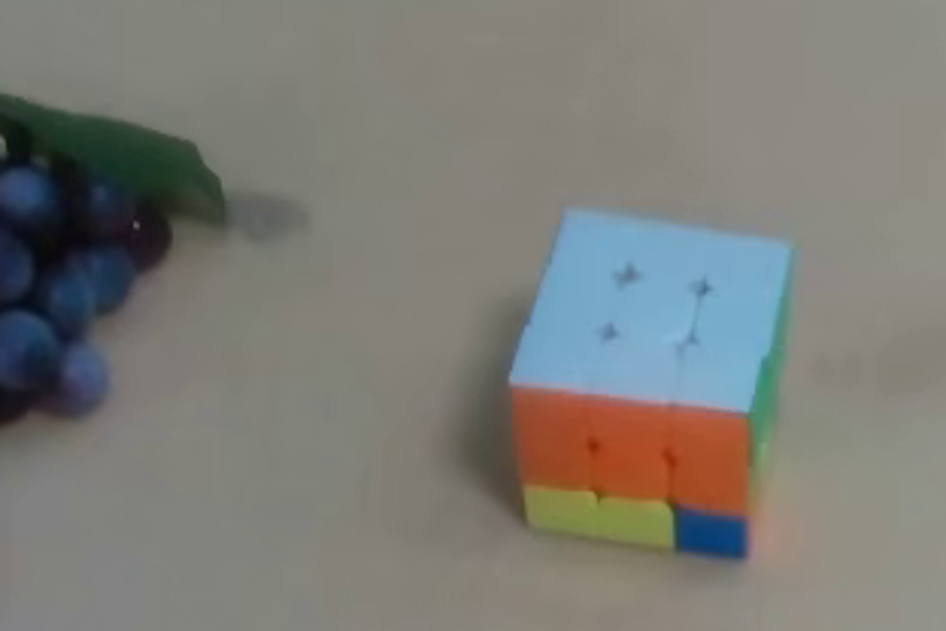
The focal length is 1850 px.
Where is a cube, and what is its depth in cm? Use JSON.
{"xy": [650, 386], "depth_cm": 39.4}
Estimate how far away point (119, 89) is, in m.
0.527
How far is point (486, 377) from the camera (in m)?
0.464
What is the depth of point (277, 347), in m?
0.472
